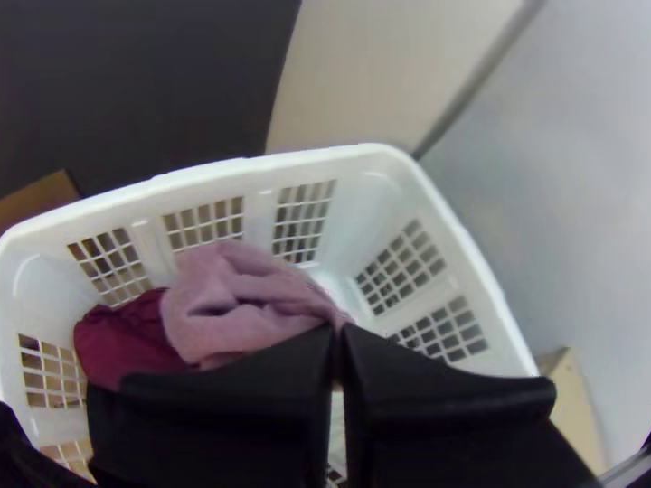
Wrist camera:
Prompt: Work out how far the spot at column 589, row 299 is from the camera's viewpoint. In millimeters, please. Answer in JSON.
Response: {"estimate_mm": 309}

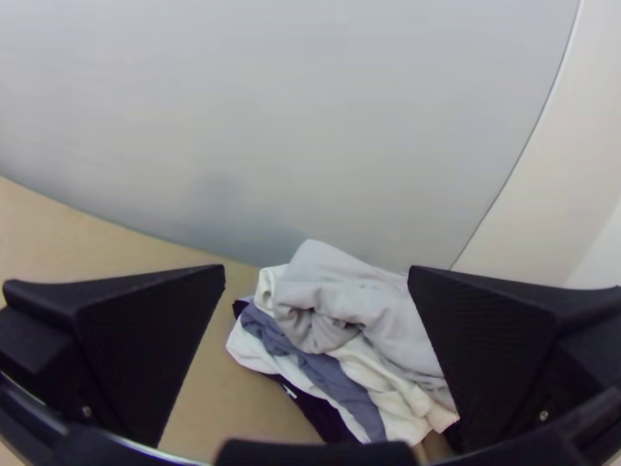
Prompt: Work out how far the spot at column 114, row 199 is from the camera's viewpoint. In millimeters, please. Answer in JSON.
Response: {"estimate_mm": 483}

